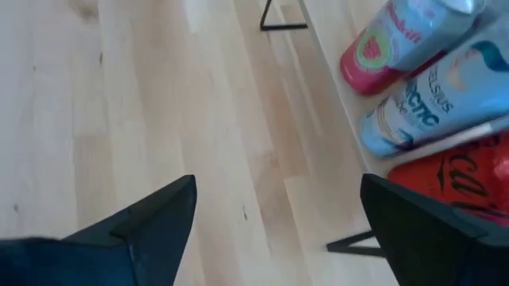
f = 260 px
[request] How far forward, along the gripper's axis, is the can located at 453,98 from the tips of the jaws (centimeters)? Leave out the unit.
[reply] 8.2
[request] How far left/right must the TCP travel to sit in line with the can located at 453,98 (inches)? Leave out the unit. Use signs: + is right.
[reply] +5.0
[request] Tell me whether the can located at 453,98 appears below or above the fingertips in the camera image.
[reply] above
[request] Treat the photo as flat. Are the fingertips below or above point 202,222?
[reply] above
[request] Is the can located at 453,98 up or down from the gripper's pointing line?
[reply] up
